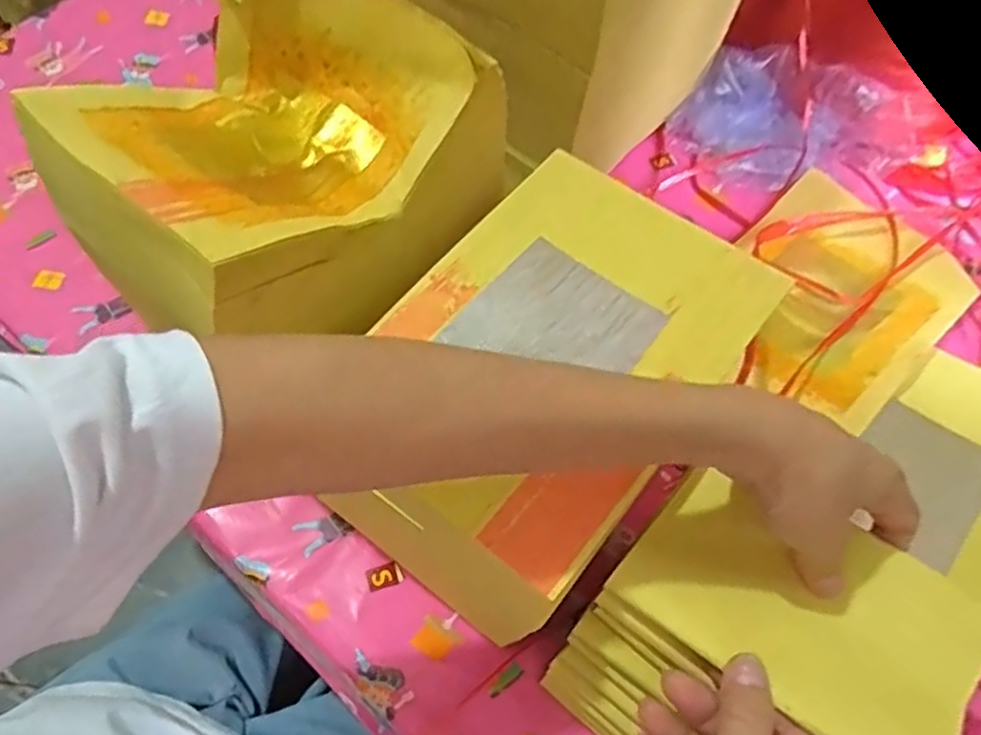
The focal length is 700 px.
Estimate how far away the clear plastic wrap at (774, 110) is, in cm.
57.7
